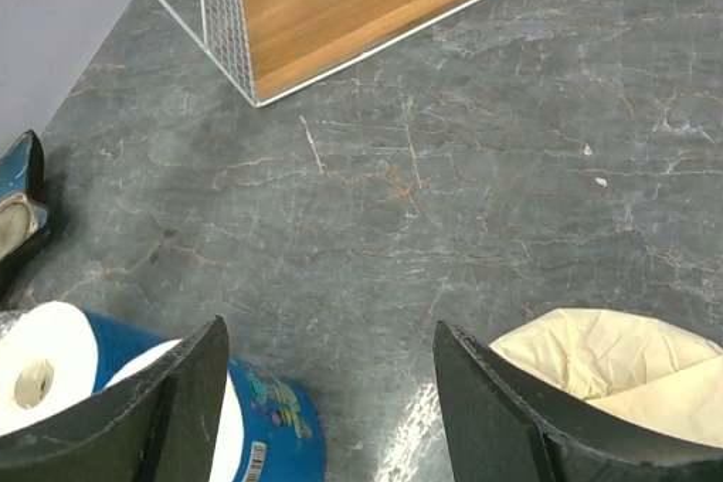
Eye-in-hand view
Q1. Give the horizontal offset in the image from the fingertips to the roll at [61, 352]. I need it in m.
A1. 0.179 m to the left, approximately.

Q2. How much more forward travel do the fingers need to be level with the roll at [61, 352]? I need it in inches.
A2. The roll at [61, 352] is 4.3 in ahead.

